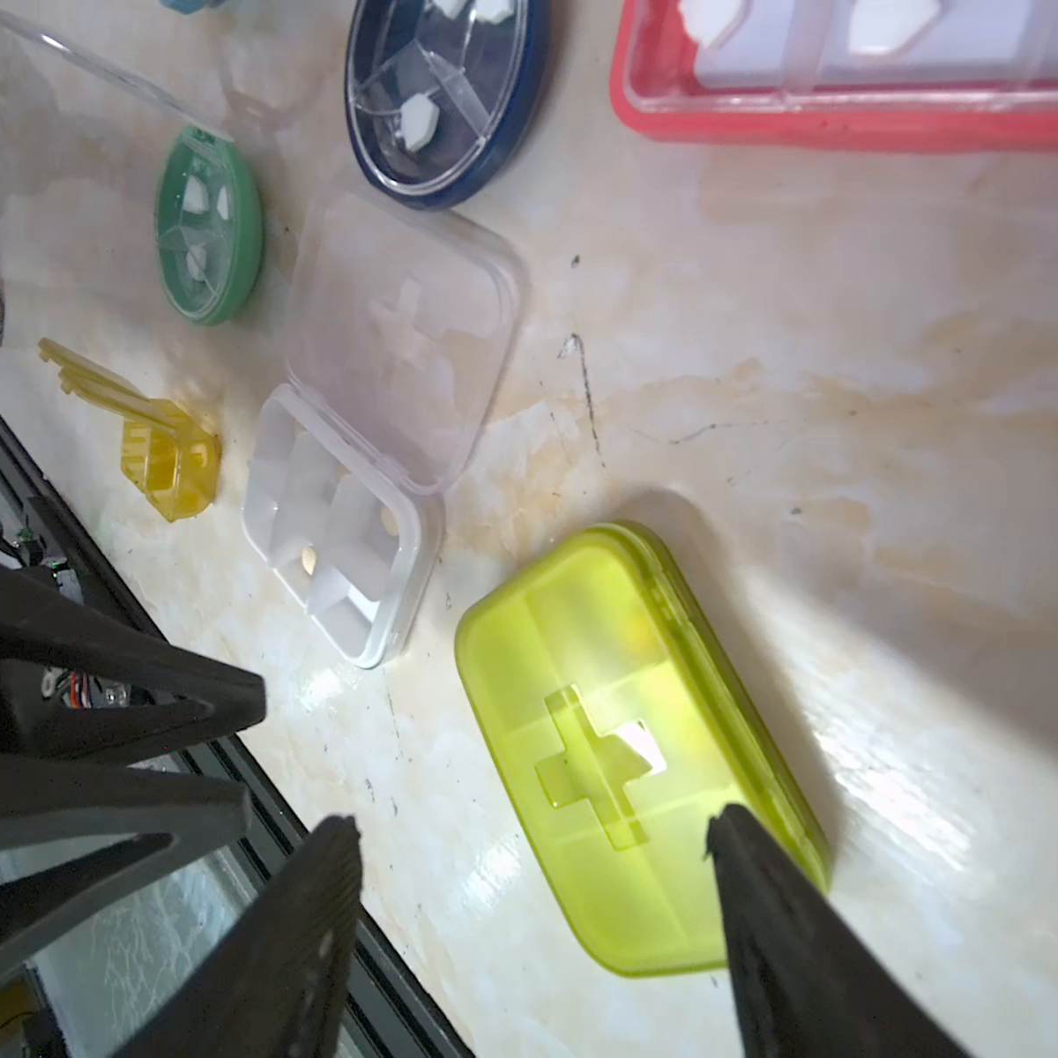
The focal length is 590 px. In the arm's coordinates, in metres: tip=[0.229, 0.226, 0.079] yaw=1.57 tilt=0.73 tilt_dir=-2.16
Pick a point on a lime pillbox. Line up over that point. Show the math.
Lime pillbox: at (625, 733)
Spot straight below the gripper: (678, 734)
Gap right in the picture ≈ -0.014 m
Gap up in the picture ≈ -0.003 m
Picture right, in the arm's axes = (cos(yaw), sin(yaw)) = (cos(1.57), sin(1.57)) = (0.001, 1.000)
Picture up, in the arm's axes = (-sin(yaw), cos(yaw)) = (-1.000, 0.001)
Move = gap right × picture right + gap up × picture up = -0.014 × (0.001, 1.000) + (-0.003) × (-1.000, 0.001) = (0.003, -0.014) m
New position = tip + move = (0.229, 0.226) + (0.003, -0.014) = (0.232, 0.212) m
Length of the move = √(0.003² + (-0.014)²) = 0.014 m
Lined up before the move (within 0.02 m)? 0.014 < 0.02, so yes
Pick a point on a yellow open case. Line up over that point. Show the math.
Yellow open case: at (167, 458)
Spot straight below the gripper: (678, 734)
Gap right in the picture ≈ -0.265 m
Gap up in the picture ≈ 0.059 m
Picture right, in the arm's axes = (cos(yaw), sin(yaw)) = (cos(1.57), sin(1.57)) = (0.001, 1.000)
Picture up, in the arm's axes = (-sin(yaw), cos(yaw)) = (-1.000, 0.001)
Move = gap right × picture right + gap up × picture up = -0.265 × (0.001, 1.000) + 0.059 × (-1.000, 0.001) = (-0.059, -0.265) m
New position = tip + move = (0.229, 0.226) + (-0.059, -0.265) = (0.170, -0.039) m
Length of the move = √((-0.059)² + (-0.265)²) = 0.271 m
Lined up before the move (within 0.02 m)? 0.271 ≥ 0.02, so no
